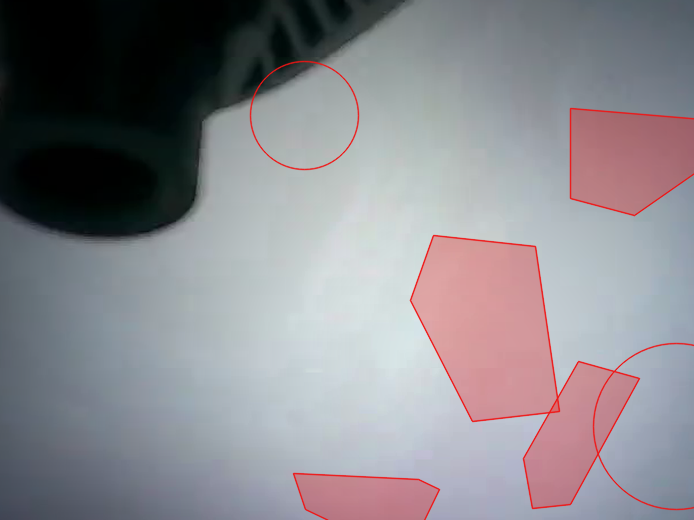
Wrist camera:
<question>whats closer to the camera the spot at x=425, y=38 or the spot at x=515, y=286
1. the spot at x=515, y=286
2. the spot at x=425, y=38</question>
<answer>2. the spot at x=425, y=38</answer>
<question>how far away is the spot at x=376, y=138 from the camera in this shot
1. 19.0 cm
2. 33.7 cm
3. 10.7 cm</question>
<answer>1. 19.0 cm</answer>
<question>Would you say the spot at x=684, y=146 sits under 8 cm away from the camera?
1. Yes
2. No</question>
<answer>2. No</answer>
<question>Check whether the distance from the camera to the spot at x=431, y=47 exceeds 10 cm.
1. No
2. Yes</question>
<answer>2. Yes</answer>
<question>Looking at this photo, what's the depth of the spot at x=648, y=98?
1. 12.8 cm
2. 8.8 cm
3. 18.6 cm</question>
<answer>3. 18.6 cm</answer>
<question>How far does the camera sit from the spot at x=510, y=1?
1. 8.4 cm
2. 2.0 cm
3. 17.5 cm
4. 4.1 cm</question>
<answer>3. 17.5 cm</answer>
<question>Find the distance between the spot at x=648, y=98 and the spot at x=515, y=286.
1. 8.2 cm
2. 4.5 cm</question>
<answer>1. 8.2 cm</answer>
